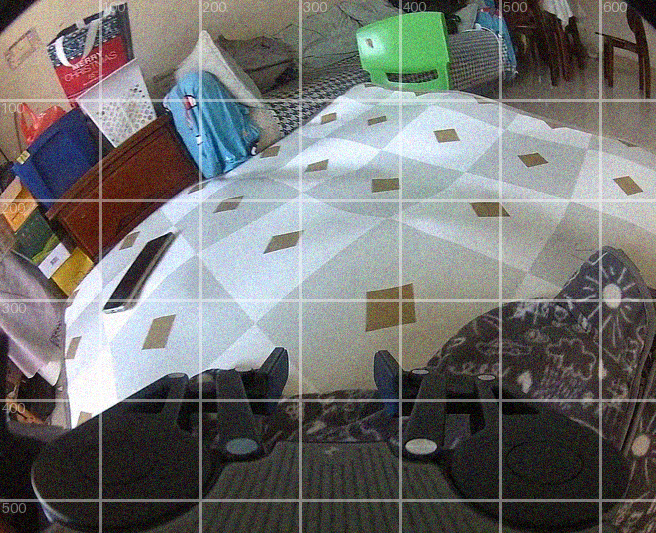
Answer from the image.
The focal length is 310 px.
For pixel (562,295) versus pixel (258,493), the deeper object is pixel (562,295).
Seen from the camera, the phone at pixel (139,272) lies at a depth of 40 cm.
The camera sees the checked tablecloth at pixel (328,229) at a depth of 36 cm.
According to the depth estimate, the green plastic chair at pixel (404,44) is 59 cm from the camera.
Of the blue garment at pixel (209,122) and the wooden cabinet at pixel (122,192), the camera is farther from the wooden cabinet.
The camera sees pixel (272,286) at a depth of 31 cm.
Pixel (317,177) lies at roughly 50 cm from the camera.
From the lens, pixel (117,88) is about 58 cm away.
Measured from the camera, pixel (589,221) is 26 cm away.
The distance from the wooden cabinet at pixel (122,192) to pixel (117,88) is 33 cm.
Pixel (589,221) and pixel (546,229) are 7 cm apart.
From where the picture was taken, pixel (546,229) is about 27 cm away.
